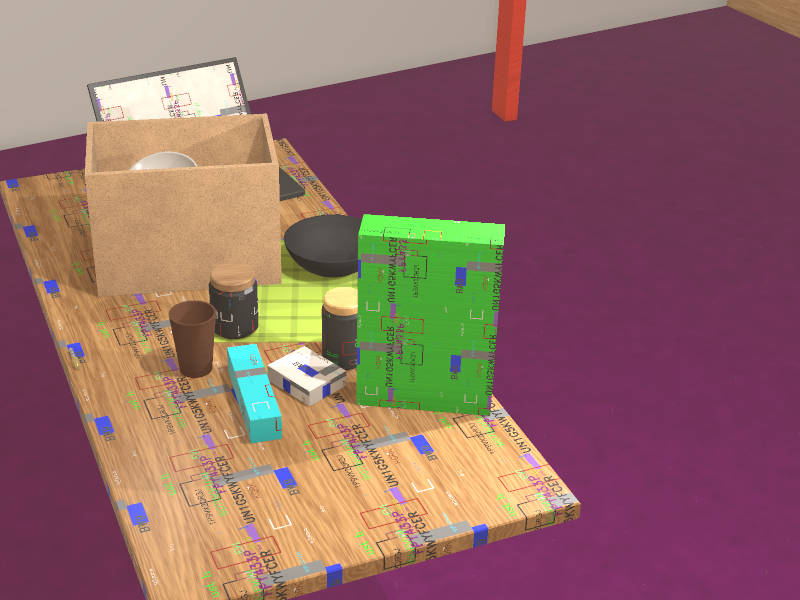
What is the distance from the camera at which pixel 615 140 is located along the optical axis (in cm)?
454.9

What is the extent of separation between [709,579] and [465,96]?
253.1cm

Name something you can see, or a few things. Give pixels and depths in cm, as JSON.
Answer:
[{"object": "cup", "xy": [193, 336], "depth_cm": 191.0}]

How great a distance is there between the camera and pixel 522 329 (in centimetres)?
351.3

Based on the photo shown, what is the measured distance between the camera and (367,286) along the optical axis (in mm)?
1804

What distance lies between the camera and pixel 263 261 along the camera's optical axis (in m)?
2.164

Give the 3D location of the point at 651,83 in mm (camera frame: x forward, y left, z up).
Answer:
(4994, -957, 824)

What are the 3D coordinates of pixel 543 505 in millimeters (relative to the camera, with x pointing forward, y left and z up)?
(1735, -190, -272)

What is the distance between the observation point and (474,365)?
185.5cm

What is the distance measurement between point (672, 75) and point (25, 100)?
2.415 m

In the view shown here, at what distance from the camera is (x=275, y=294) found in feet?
7.097

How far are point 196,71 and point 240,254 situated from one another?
567mm

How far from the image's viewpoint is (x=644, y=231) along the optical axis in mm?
3996

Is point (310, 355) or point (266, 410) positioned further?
point (310, 355)

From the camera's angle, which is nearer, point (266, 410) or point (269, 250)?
point (266, 410)

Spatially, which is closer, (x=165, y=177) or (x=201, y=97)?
(x=165, y=177)

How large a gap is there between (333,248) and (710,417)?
132.2 cm

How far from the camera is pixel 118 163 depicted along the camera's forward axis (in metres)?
2.232
